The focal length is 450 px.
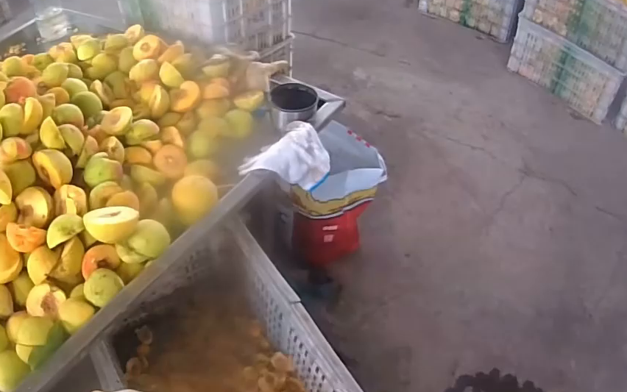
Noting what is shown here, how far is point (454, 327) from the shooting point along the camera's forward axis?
43.75 inches

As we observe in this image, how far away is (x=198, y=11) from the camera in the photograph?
1.14 m

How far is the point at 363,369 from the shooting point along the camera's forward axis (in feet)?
3.51

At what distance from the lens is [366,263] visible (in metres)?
1.28

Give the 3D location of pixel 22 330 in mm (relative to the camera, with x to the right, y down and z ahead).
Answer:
(-372, 177, 479)

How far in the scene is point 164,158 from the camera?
2.542 ft

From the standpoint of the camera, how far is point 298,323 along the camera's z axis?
796 millimetres

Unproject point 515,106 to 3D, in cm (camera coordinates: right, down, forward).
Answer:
(97.4, -41.7, 196.8)

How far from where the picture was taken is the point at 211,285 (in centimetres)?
109.6

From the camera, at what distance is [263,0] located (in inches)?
51.24

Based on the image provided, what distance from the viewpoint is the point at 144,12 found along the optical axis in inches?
52.96
